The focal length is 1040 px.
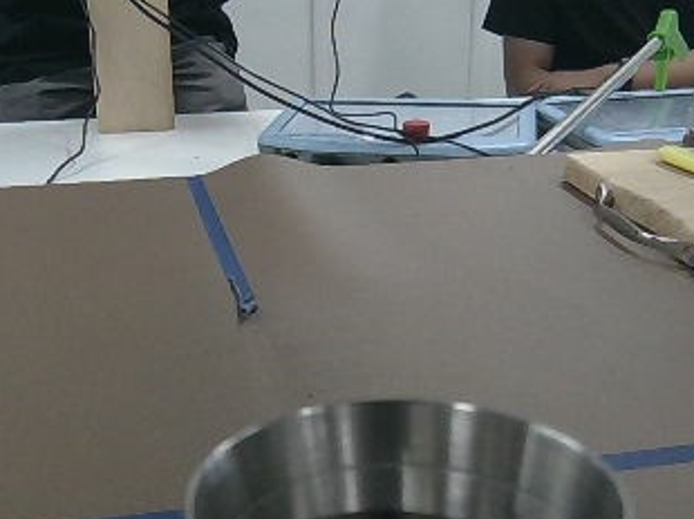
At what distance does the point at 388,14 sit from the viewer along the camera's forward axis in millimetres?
2648

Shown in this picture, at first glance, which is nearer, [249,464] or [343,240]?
[249,464]

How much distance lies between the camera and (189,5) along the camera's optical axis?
1.59 metres

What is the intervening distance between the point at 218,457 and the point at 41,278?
0.39 m

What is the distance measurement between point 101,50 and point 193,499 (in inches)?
45.85

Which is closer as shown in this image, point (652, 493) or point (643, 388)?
point (652, 493)

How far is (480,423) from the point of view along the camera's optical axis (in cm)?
15.2

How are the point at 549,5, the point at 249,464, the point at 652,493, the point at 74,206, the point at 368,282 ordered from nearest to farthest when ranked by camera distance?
the point at 249,464 → the point at 652,493 → the point at 368,282 → the point at 74,206 → the point at 549,5

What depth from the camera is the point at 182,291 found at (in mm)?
505

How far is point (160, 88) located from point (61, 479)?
0.97 m

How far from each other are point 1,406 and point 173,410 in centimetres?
6.6

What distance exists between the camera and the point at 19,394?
40.3 centimetres

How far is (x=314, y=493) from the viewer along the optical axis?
14.5cm

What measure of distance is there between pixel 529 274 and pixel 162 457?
0.24 m

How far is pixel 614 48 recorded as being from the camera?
1.89 meters

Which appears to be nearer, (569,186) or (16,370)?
(16,370)

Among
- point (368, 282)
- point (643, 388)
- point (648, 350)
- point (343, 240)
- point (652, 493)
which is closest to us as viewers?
point (652, 493)

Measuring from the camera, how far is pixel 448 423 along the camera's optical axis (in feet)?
0.50

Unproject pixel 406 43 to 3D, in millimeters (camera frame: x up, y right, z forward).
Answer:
(552, 151, 2683)

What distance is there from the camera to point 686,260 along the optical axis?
20.94 inches

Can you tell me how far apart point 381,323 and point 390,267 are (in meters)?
0.07

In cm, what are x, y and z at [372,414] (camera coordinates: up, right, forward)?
(-2.3, 0.4, 15.4)

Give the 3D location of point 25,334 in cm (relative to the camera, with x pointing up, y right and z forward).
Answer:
(-3.3, -14.2, 45.5)
